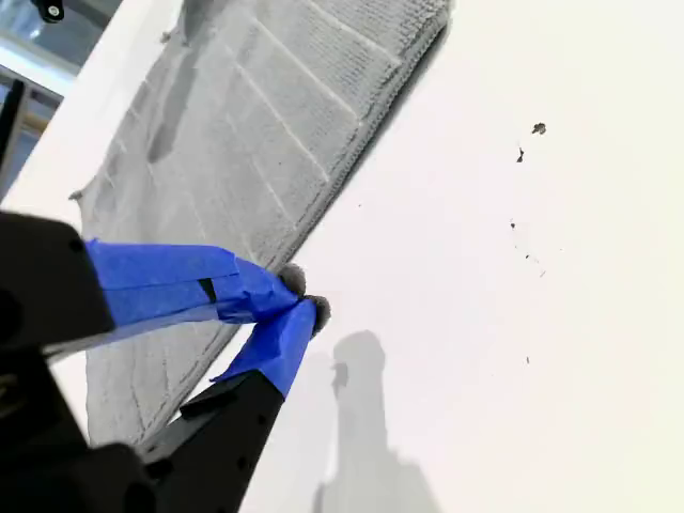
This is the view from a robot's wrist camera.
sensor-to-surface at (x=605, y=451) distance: 0.10 m
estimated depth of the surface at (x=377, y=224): 0.17 m
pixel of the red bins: no red bins in view
